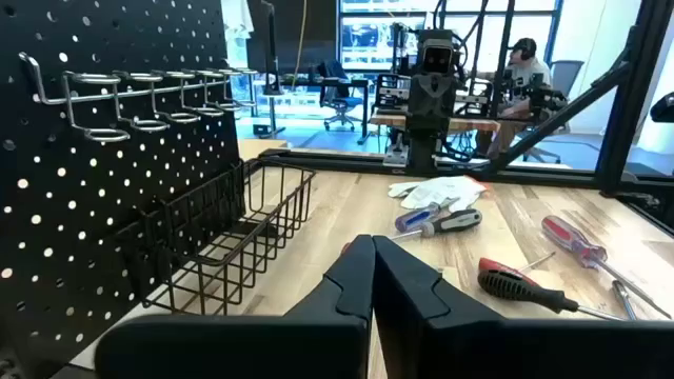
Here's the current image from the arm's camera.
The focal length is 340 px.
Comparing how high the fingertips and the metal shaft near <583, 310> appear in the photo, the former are higher.
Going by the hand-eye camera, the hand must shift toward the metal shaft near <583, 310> down.
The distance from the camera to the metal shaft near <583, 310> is 12.5 inches.
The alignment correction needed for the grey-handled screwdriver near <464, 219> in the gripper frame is 6.2 inches to the right and 5.4 inches down.
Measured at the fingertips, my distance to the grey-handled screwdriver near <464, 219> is 15.3 inches.
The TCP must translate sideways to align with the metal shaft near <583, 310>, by 8.6 inches to the right.
